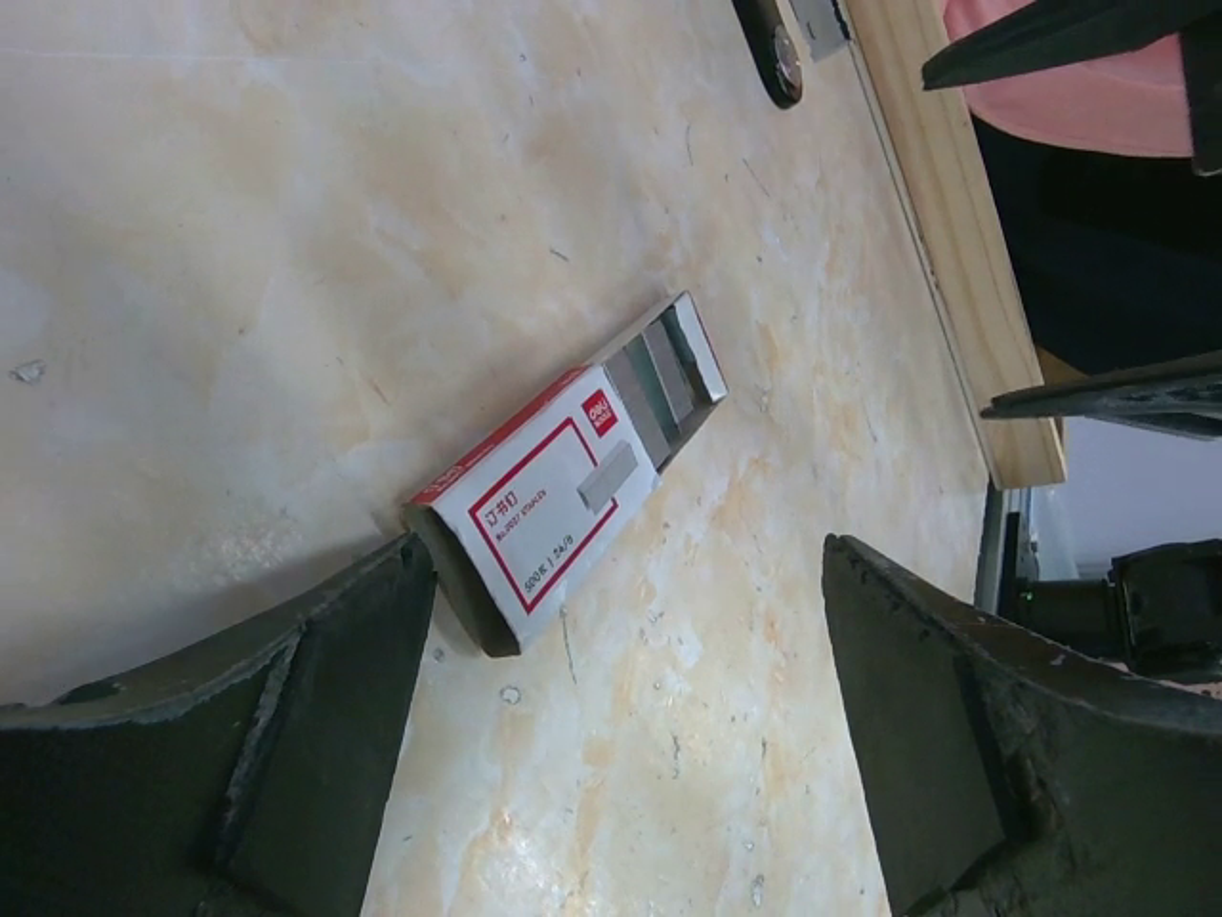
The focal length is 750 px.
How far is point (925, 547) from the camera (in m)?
0.44
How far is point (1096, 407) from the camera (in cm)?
17.0
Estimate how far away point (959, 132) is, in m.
0.48
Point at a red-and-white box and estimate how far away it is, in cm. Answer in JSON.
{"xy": [524, 514], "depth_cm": 16.3}
